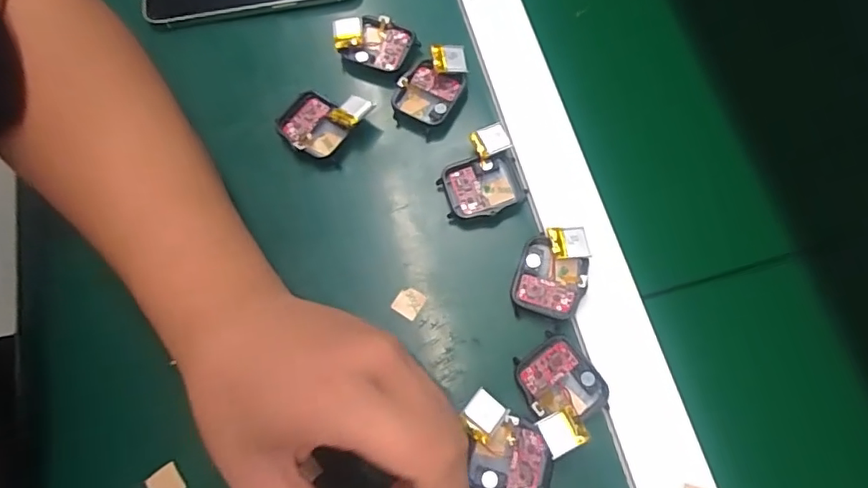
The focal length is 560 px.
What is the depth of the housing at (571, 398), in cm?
28.6
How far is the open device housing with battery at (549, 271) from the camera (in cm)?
31.1
